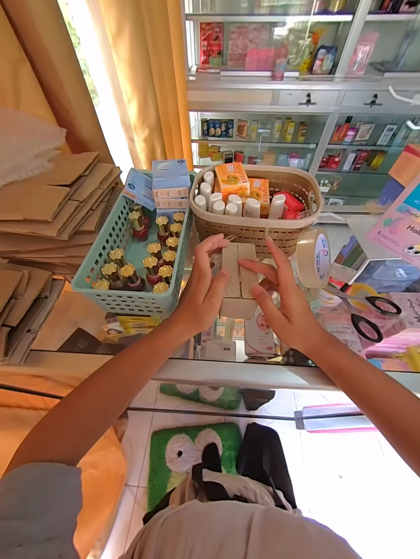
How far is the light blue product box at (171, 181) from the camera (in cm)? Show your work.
Endpoints: (171, 159), (171, 198)
Physical size ≈ 7.2 cm
Size in the image = 198 - 159 = 39 px
Focal length ≈ 210 px
Distance from the camera = focal length × physical size / size in the image = 210 × 7.2 / 39 = 38.8 cm
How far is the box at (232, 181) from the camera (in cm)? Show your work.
Endpoints: (225, 163), (225, 200)
Physical size ≈ 6.7 cm
Size in the image = 200 - 163 = 37 px
Distance from the camera = focal length × physical size / size in the image = 210 × 6.7 / 37 = 38.0 cm
